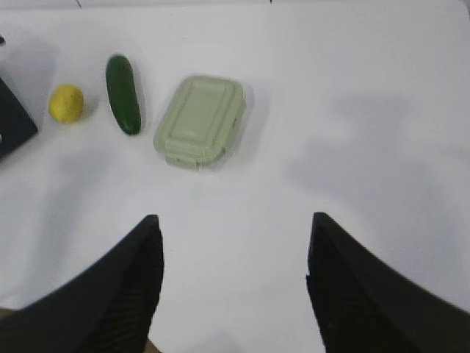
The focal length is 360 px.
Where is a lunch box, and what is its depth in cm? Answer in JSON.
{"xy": [200, 121], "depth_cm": 49.2}
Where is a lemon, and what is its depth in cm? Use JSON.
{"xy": [67, 103], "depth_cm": 57.1}
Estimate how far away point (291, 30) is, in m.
0.639
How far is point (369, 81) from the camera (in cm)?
55.8
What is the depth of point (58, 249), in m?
0.491
